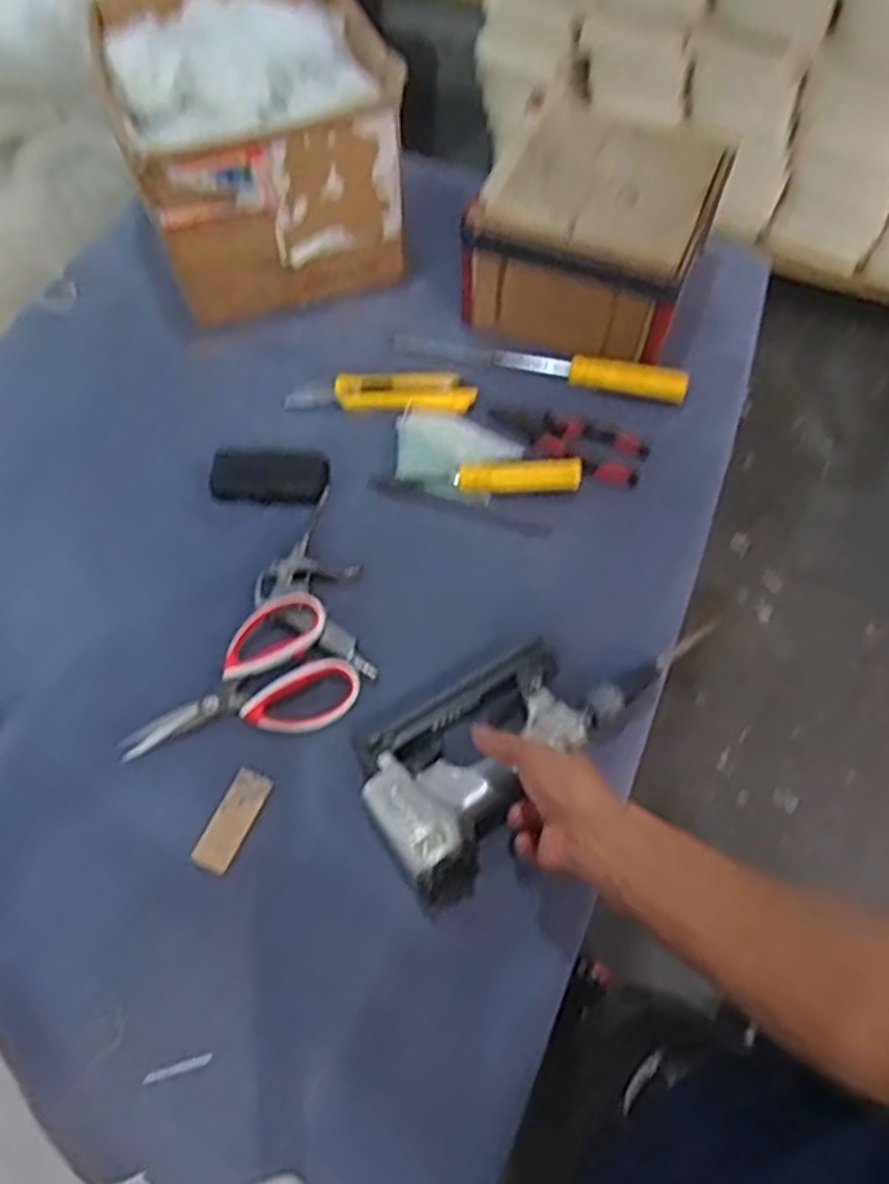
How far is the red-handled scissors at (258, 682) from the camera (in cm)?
71.0
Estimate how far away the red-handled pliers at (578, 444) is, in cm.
85.4
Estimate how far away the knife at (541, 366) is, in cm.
88.0
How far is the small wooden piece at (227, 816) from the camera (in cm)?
66.1
